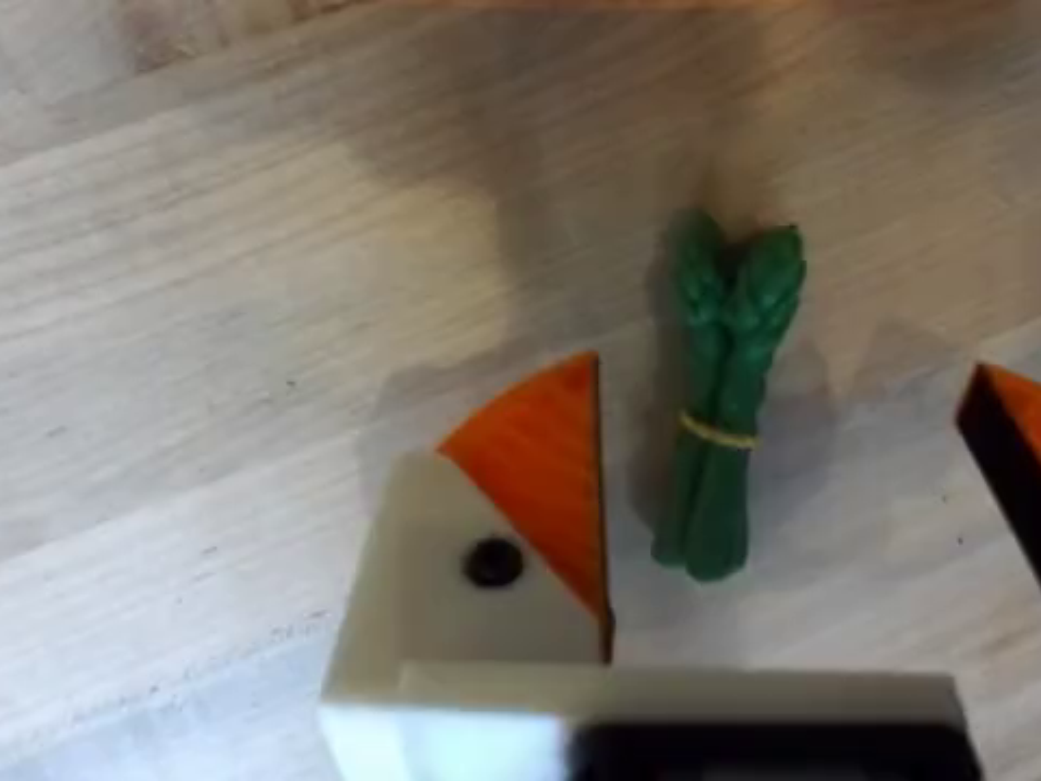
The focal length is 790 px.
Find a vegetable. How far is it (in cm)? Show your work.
Pixel: (723, 400)
Opposite edges: (688, 574), (743, 238)
Apparent span = sqrt((743 - 688)^2 + (574 - 238)^2) = 340 px
Physical span: about 9.7 cm
Depth = focal length * physical span / apparent span = 790 * 9.7 / 340 = 22.5 cm
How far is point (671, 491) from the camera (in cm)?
22.4
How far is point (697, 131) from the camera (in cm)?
21.9
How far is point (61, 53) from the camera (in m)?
0.183
